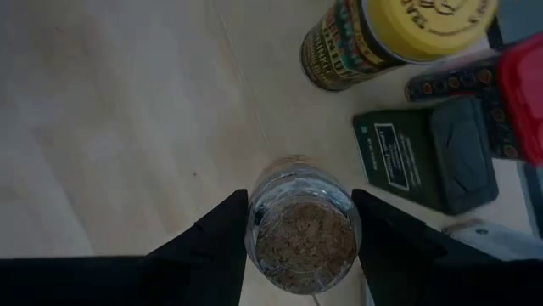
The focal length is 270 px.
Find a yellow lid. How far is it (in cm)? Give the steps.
Location: (425, 29)
Opposite edges: (372, 30), (484, 30)
Size in pixels = 484 − 372 = 112 px
Actual size ≈ 4.1 cm
Distance = focal length × actual size / size in pixels = 270 × 4.1 / 112 = 9.9 cm
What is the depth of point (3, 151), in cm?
30.5
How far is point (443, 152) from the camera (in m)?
0.134
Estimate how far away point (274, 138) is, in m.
0.206
